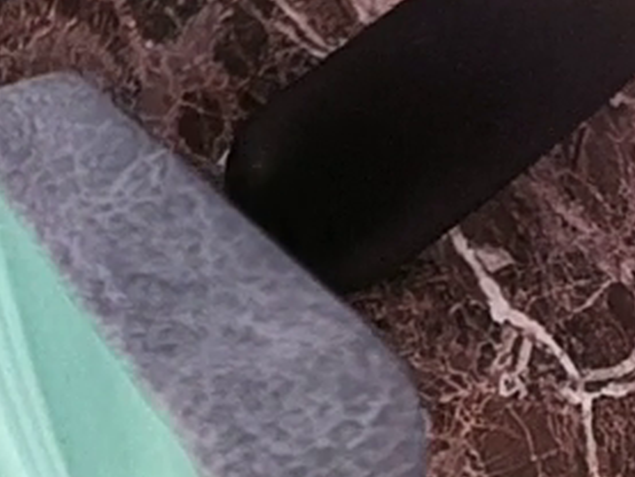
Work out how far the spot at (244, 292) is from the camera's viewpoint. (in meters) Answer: 0.062 meters.
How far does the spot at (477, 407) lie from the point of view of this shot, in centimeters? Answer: 25.3 centimeters.
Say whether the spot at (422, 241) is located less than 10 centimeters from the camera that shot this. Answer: Nope.
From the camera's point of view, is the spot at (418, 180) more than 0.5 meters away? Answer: Nope.
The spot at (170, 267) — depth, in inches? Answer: 2.5 inches.
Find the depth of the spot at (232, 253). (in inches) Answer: 2.6 inches.
